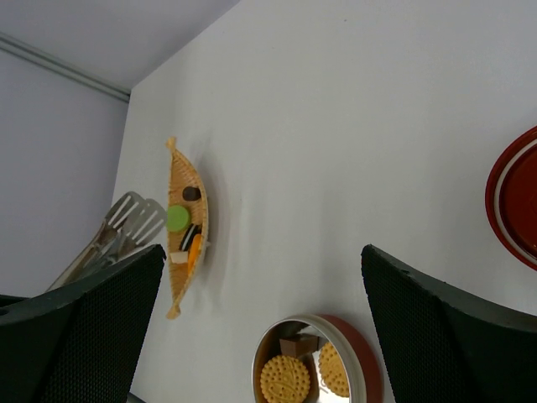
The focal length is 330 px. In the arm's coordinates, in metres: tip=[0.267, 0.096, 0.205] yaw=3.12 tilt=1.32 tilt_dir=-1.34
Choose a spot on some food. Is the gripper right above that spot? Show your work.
Food: pixel (284, 375)
Spot straight below the gripper: (421, 284)
Gap right in the picture ≈ -0.128 m
Gap up in the picture ≈ -0.081 m
Picture right, in the arm's axes = (cos(yaw), sin(yaw)) = (cos(3.12), sin(3.12)) = (-1.000, 0.022)
Picture up, in the arm's axes = (-sin(yaw), cos(yaw)) = (-0.022, -1.000)
Move = gap right · picture right + gap up · picture up = -0.128 · (-1.000, 0.022) + (-0.081) · (-0.022, -1.000) = (0.130, 0.078) m
Target = tip + move = (0.267, 0.096) + (0.130, 0.078) = (0.397, 0.174) m
Distance to move = √(0.130² + 0.078²) = 0.152 m
Lined up (within 0.02 m)? 0.152 ≥ 0.02, so no
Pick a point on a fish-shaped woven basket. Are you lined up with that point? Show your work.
Fish-shaped woven basket: pixel (183, 175)
Spot straight below the gripper: (421, 284)
Gap right in the picture ≈ -0.344 m
Gap up in the picture ≈ 0.198 m
Picture right, in the arm's axes = (cos(yaw), sin(yaw)) = (cos(3.12), sin(3.12)) = (-1.000, 0.022)
Picture up, in the arm's axes = (-sin(yaw), cos(yaw)) = (-0.022, -1.000)
Move = gap right · picture right + gap up · picture up = -0.344 · (-1.000, 0.022) + 0.198 · (-0.022, -1.000) = (0.340, -0.206) m
Target = tip + move = (0.267, 0.096) + (0.340, -0.206) = (0.607, -0.110) m
Distance to move = √(0.340² + (-0.206)²) = 0.398 m
Lined up (within 0.02 m)? 0.398 ≥ 0.02, so no
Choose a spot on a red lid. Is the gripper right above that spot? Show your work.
Red lid: pixel (512, 185)
Spot straight below the gripper: (421, 284)
Gap right in the picture ≈ 0.081 m
Gap up in the picture ≈ 0.066 m
Picture right, in the arm's axes = (cos(yaw), sin(yaw)) = (cos(3.12), sin(3.12)) = (-1.000, 0.022)
Picture up, in the arm's axes = (-sin(yaw), cos(yaw)) = (-0.022, -1.000)
Move = gap right · picture right + gap up · picture up = 0.081 · (-1.000, 0.022) + 0.066 · (-0.022, -1.000) = (-0.082, -0.064) m
Target = tip + move = (0.267, 0.096) + (-0.082, -0.064) = (0.185, 0.032) m
Distance to move = √((-0.082)² + (-0.064)²) = 0.104 m
Lined up (within 0.02 m)? 0.104 ≥ 0.02, so no
